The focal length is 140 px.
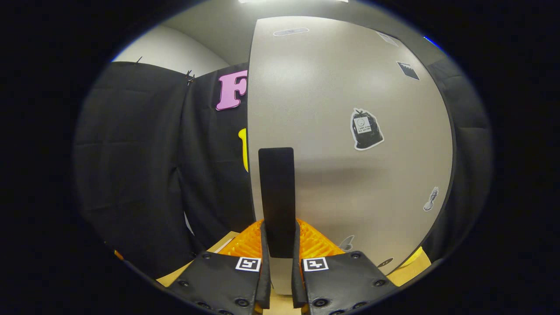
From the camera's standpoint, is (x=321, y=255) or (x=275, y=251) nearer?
(x=321, y=255)

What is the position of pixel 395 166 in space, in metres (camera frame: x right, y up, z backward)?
(0.150, -0.009, -0.141)

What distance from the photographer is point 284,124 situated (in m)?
0.154

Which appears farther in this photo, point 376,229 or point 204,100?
point 204,100

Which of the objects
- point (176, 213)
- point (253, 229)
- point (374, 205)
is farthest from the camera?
point (176, 213)

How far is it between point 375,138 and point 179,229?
3.245 ft

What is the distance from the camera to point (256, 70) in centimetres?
15.4

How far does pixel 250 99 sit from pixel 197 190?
28.95 inches

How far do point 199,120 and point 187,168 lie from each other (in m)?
0.318

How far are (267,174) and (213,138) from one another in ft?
2.165

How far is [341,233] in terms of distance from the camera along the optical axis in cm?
15.5

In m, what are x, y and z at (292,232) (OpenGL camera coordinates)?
(0.012, -0.083, -0.126)

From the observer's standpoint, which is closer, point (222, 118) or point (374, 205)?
point (374, 205)

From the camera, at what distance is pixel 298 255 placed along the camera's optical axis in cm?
7.5

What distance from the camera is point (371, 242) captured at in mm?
151

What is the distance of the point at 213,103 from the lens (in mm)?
685

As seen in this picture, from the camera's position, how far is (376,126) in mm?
141

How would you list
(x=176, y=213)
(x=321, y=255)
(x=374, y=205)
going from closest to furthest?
(x=321, y=255)
(x=374, y=205)
(x=176, y=213)

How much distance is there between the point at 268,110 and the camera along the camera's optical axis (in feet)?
0.506

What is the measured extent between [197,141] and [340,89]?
752 mm

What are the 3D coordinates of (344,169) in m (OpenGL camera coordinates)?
(0.072, -0.012, -0.149)

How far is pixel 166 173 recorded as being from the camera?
61.6 centimetres

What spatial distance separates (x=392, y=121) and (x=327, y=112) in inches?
3.72
